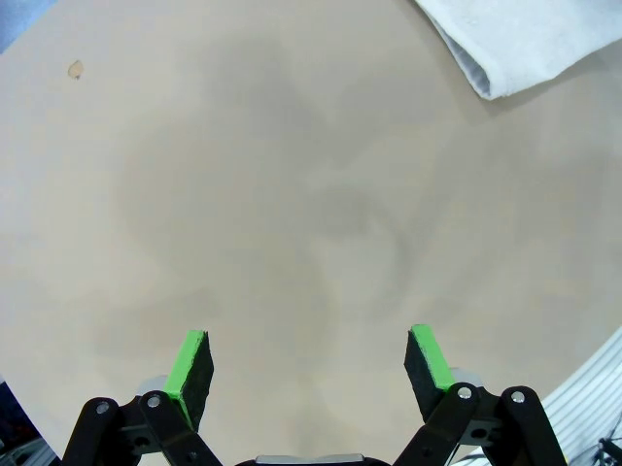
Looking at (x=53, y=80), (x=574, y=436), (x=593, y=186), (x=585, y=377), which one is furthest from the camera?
(x=574, y=436)

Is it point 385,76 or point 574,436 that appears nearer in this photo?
point 385,76

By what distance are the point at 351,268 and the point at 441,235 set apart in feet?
0.245

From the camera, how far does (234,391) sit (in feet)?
0.850

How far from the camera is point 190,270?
0.823 ft

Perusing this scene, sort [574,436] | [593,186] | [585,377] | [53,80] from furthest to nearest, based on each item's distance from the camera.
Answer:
1. [574,436]
2. [585,377]
3. [593,186]
4. [53,80]

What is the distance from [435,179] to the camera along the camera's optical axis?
255mm

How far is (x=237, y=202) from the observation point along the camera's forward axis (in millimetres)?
249

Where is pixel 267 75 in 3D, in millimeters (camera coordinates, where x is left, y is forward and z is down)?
(32, 243, -122)

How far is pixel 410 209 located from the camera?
0.837 ft

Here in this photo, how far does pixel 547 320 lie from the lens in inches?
10.61

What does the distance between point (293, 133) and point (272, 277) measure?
105 mm

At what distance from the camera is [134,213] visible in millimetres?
245

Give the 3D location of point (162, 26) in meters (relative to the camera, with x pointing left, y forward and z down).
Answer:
(0.121, 0.235, -0.174)

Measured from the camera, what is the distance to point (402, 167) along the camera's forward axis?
9.94 inches

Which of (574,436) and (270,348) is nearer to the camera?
(270,348)

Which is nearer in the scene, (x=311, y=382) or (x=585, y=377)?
(x=311, y=382)

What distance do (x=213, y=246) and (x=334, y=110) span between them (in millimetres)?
133

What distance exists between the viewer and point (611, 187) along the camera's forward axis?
265 mm

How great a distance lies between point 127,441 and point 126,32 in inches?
11.66

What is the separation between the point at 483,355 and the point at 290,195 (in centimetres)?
21.1

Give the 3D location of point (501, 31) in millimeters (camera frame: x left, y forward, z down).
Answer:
(-174, 247, -188)

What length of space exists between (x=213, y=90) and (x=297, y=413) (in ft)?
0.857
